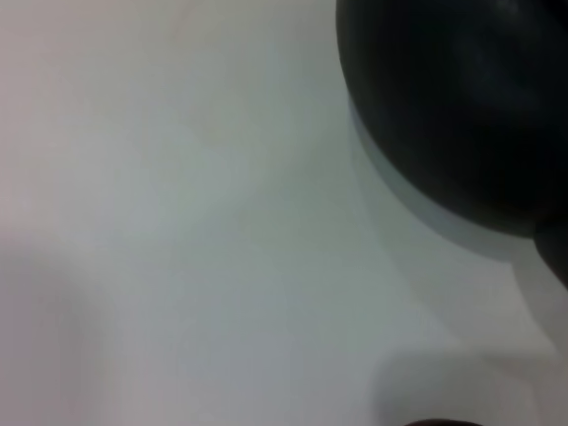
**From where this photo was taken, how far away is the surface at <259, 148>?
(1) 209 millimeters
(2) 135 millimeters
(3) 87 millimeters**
(1) 209 millimeters

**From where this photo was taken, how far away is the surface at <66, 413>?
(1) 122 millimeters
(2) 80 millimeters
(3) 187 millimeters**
(3) 187 millimeters

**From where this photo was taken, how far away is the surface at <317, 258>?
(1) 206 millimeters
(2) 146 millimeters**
(1) 206 millimeters

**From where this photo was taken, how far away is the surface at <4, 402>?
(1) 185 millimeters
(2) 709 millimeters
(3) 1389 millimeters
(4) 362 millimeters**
(1) 185 millimeters

